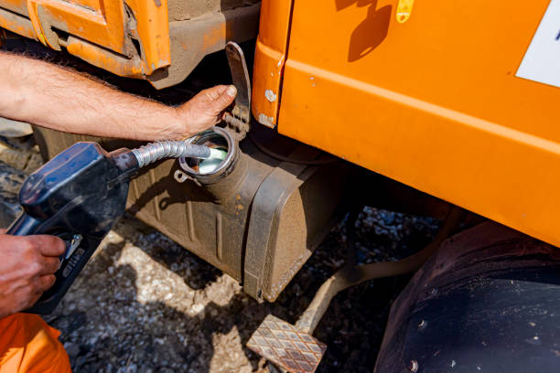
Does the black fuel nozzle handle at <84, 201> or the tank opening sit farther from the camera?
Comparing the tank opening and the black fuel nozzle handle at <84, 201>, the more distant object is the tank opening.
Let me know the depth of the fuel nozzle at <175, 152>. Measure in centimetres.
The estimated depth of the fuel nozzle at <175, 152> from the camera is 67.2 cm.
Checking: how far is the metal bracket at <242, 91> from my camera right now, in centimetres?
The distance from the camera to the metal bracket at <242, 91> is 71.4 cm.
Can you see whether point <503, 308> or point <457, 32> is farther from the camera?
Comparing point <457, 32> and point <503, 308>, the more distant object is point <503, 308>.
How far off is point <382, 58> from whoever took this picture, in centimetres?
Relative to the camera, point <382, 58> sits at a depth of 54.3 cm.
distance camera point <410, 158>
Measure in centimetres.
The range from the camera to point <410, 158> is 57.5 cm.
